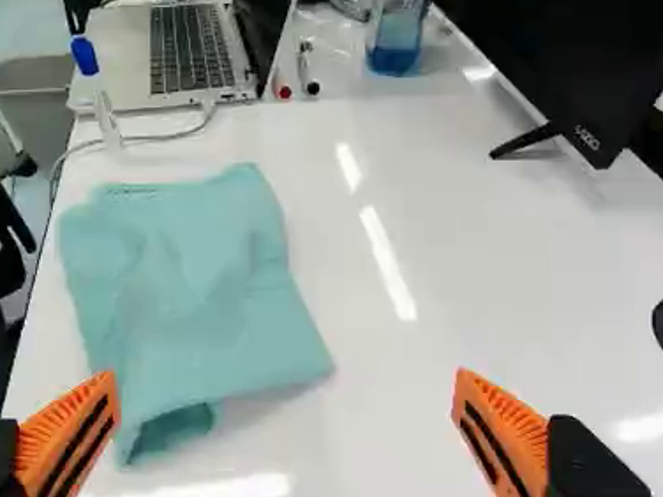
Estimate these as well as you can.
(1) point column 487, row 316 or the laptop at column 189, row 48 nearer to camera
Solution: point column 487, row 316
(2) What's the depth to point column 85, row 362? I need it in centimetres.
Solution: 26.0 cm
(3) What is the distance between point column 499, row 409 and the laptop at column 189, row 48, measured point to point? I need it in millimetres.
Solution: 590 mm
